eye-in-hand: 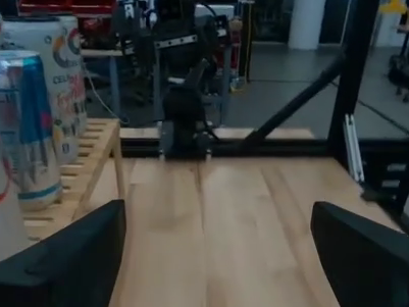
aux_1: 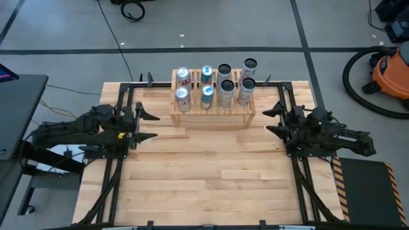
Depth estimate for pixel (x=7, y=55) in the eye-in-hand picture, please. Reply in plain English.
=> Maybe 25.5 cm.
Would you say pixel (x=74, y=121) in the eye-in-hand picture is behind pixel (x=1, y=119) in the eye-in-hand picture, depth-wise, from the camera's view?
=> Yes
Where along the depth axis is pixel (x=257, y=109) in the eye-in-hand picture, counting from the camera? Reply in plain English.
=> I'd estimate 373.0 cm.
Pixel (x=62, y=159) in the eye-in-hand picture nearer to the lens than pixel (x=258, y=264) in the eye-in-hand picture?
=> Yes
